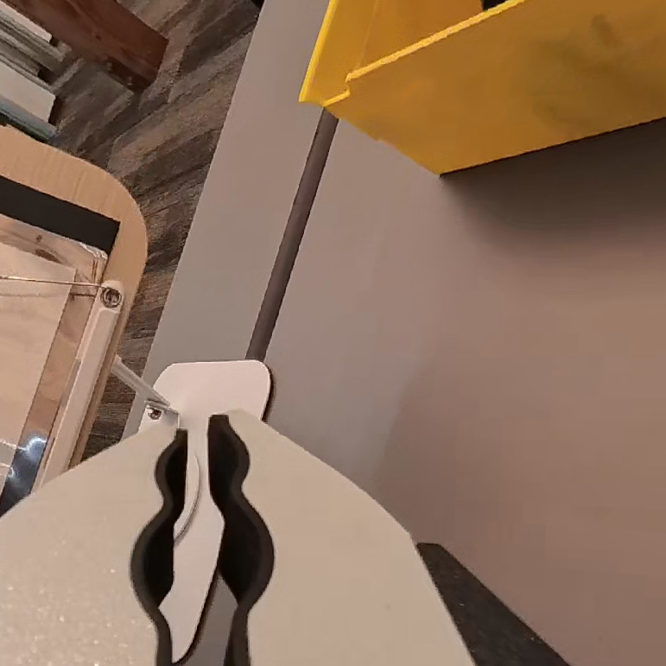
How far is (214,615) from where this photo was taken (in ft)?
1.41

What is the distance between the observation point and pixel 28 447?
36.7 cm

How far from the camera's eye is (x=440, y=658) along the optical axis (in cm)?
7.5

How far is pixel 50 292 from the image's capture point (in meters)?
0.39

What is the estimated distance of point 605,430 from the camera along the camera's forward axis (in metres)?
0.32

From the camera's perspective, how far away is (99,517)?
9.1 cm

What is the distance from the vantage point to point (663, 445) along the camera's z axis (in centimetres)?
29.8
